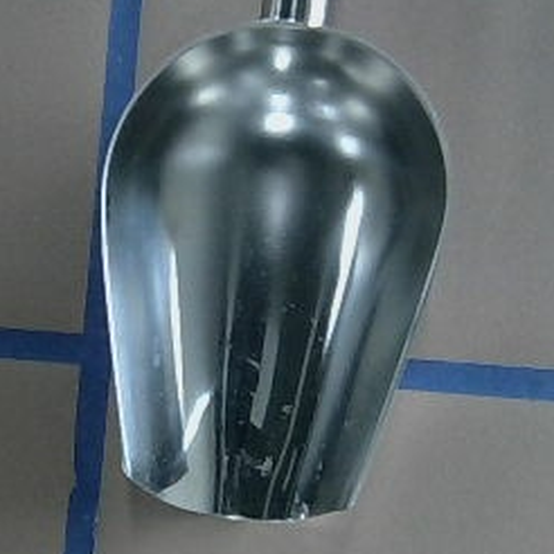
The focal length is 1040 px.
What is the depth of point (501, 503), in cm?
32.5
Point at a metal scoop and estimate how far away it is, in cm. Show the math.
Location: (273, 188)
Edges: (109, 157), (442, 157)
Span in the image = 442 - 109 = 333 px
Actual span ≈ 9.2 cm
Depth = focal length · actual span / span in the image = 1040 · 9.2 / 333 = 28.7 cm
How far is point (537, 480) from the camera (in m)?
0.32
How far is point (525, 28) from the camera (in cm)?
32.9
